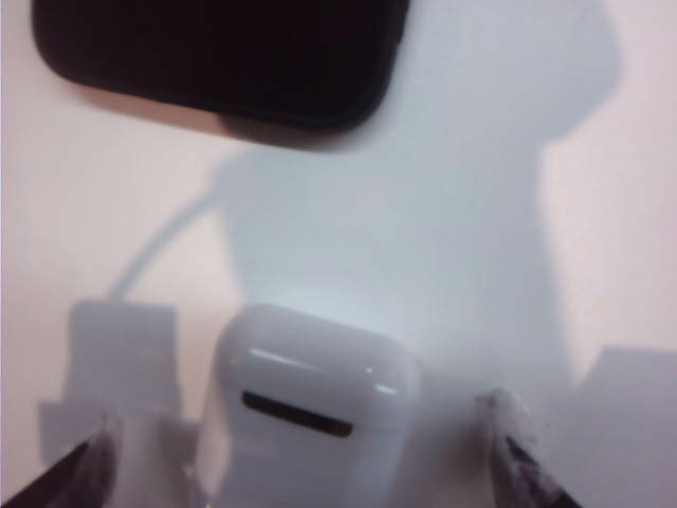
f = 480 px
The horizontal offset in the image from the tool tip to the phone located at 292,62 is 2 millimeters left.
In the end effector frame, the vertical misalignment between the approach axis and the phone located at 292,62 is 64 millimeters up.
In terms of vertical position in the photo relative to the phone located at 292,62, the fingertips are further down.
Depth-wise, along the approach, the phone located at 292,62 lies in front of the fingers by 38 millimeters.
